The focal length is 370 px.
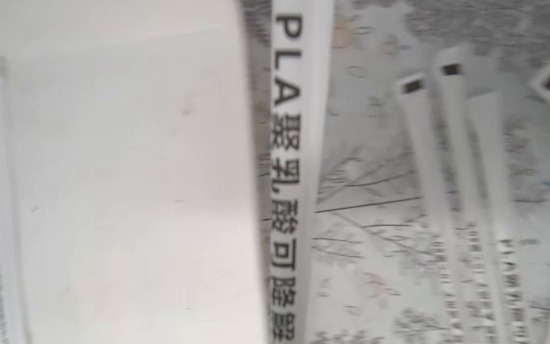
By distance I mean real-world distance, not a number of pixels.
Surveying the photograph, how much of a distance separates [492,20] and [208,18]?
0.446ft

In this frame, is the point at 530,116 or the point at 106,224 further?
the point at 106,224

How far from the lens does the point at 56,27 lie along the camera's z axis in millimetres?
204

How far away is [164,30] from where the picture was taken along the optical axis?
20.0 centimetres

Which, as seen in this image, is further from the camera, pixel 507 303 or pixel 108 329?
pixel 108 329

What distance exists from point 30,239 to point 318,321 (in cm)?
16.2

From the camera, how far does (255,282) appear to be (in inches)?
7.46

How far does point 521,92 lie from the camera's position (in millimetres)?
178

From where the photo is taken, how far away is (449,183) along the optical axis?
18.1 centimetres

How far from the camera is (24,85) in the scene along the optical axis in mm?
209

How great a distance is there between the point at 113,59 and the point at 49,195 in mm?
76

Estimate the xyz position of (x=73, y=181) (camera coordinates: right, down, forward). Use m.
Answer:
(-0.108, 0.006, 0.204)

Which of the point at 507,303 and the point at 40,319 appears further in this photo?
the point at 40,319

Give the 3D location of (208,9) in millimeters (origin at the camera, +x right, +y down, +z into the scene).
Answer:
(-31, -72, 189)

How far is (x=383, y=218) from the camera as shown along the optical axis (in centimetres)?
18.4

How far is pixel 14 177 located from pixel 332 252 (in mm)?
176

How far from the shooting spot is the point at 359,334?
7.23 inches

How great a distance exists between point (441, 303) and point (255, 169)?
0.112 metres

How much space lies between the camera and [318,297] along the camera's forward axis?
0.187m

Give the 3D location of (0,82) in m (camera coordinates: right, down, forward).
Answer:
(-0.147, -0.043, 0.210)

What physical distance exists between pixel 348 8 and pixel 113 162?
14.0cm
